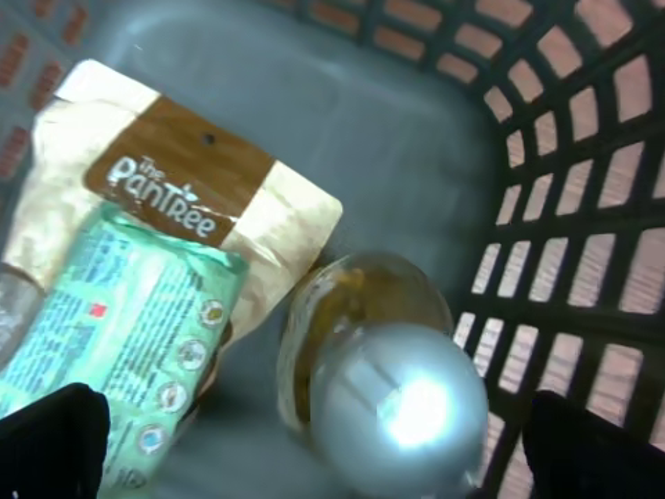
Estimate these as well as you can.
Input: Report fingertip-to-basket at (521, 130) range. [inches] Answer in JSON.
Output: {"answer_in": 7.2}
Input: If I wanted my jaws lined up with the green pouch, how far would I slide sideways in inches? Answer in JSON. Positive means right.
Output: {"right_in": -3.0}
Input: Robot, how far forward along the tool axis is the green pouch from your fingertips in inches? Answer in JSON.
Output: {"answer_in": 3.1}
